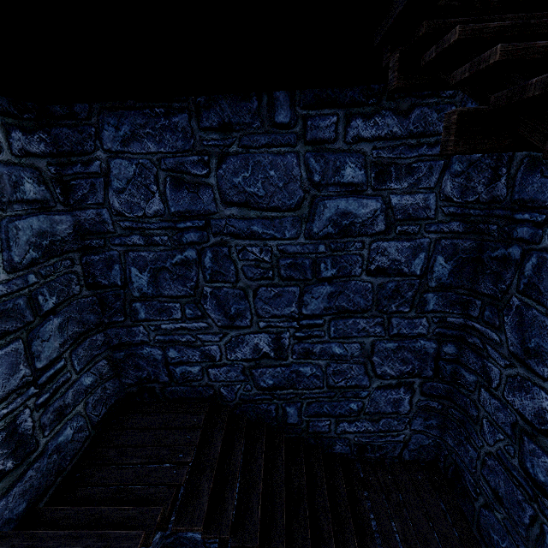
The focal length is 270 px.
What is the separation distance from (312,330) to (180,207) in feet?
9.23

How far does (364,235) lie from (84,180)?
4045 millimetres

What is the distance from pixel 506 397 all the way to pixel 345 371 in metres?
2.18

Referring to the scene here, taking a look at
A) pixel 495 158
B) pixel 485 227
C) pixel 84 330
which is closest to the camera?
pixel 495 158

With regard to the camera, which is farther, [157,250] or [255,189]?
[157,250]

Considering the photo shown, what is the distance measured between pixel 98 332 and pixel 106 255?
4.16 ft

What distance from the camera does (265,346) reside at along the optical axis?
4680 millimetres

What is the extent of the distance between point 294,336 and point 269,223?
1.94 meters

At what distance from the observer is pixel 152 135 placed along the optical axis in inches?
143

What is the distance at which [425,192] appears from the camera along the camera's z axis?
3.79 meters

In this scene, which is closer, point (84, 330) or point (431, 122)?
point (431, 122)

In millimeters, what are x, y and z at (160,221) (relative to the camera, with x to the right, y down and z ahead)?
(-1664, -773, 4020)

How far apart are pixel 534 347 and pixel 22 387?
602cm

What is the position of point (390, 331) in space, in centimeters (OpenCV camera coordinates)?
(192, 95, 452)

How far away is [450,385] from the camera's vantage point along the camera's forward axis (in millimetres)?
4715

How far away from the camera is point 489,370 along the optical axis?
3.98 metres

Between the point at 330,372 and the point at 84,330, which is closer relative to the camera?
the point at 84,330

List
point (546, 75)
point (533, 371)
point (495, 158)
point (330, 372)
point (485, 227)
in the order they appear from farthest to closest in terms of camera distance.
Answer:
point (330, 372) > point (485, 227) > point (495, 158) > point (533, 371) > point (546, 75)

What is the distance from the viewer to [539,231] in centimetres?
313

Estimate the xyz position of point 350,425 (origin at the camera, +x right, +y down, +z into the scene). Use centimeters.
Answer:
(146, 289, 521)

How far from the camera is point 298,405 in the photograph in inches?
200

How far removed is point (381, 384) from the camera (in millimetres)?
4879

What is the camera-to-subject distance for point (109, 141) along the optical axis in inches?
145
